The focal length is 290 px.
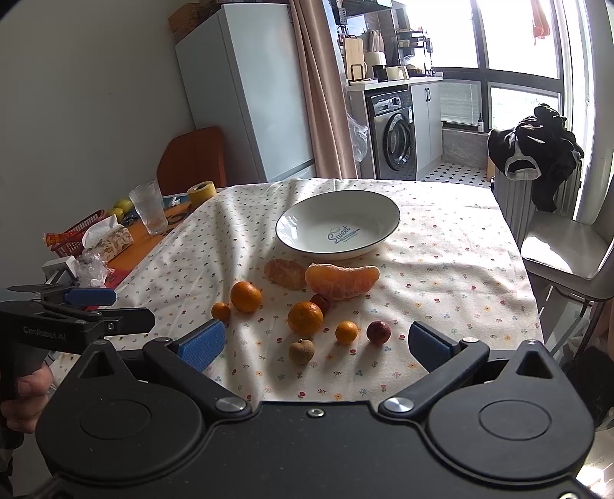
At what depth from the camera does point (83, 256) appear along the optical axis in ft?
1.66

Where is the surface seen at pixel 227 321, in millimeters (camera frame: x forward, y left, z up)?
(366, 118, -91)

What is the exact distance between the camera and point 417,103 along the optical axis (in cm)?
203.4

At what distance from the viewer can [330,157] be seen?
1.45 m

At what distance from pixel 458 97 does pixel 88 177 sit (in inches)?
121.18

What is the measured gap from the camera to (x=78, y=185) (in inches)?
39.84

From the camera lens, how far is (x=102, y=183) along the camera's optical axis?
1.11m

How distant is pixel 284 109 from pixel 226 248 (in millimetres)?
965

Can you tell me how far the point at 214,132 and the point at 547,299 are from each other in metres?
1.80

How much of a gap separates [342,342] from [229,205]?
1.612 feet

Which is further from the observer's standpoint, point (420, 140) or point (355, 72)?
point (420, 140)

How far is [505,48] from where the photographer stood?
1.62m

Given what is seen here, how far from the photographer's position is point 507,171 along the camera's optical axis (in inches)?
39.85

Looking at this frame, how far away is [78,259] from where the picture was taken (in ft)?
1.69

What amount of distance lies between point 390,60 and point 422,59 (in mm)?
351

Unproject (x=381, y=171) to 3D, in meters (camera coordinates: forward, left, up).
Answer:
(1.901, -0.463, 0.572)

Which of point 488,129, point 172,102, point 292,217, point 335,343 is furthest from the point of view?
point 488,129

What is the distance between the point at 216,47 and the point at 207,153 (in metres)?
0.52

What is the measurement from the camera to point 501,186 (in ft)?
3.65

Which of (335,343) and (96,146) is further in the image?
(96,146)

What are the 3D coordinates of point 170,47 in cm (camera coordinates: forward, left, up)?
(111.4, 79.2, 112.8)

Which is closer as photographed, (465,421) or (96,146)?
(465,421)

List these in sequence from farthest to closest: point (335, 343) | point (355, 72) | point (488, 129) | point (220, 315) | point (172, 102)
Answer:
point (488, 129) → point (355, 72) → point (172, 102) → point (220, 315) → point (335, 343)
